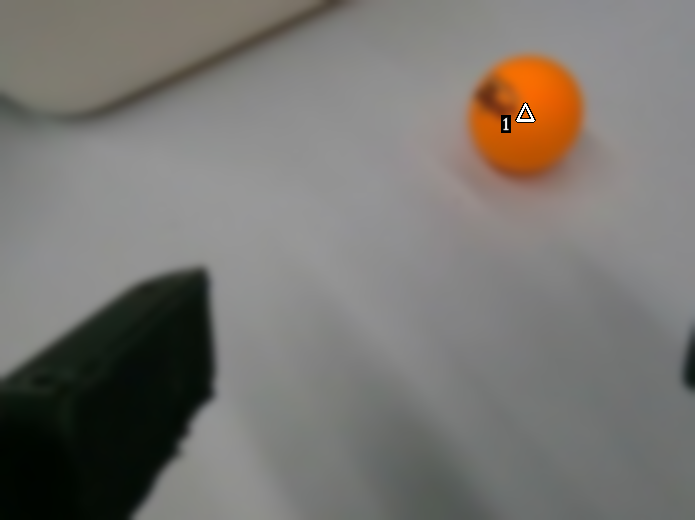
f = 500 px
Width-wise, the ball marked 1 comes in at 4 centimeters.
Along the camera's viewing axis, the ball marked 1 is 16 centimeters out.
